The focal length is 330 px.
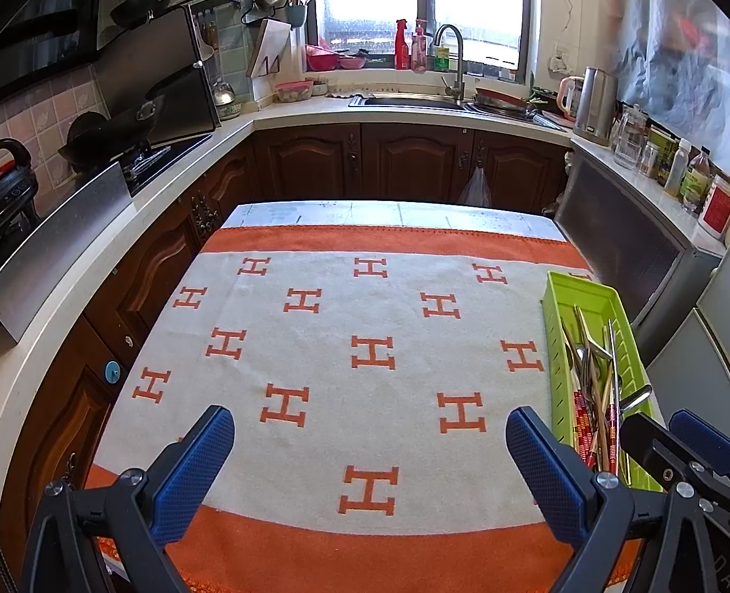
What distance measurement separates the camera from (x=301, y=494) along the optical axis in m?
0.236

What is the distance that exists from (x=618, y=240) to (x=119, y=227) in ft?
3.705

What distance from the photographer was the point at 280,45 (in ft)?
3.220

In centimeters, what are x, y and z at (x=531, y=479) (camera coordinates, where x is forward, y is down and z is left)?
(8.1, 5.7, -5.3)

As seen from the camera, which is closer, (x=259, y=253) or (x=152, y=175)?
(x=259, y=253)

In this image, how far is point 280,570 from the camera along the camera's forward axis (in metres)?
0.183

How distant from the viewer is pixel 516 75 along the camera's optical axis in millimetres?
1214

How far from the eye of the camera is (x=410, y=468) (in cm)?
25.3

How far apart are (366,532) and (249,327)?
26.6cm

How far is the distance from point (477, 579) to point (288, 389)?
0.841ft

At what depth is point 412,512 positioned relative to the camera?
22.4 centimetres

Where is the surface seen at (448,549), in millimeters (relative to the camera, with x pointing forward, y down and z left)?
(196, 202, -68)

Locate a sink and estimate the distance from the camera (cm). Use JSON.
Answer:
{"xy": [411, 100], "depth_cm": 112.4}

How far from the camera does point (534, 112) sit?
1.073 metres

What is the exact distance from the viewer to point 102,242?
38.1 centimetres

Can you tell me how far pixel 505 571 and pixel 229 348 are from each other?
1.204 feet

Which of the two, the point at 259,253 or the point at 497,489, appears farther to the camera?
the point at 259,253
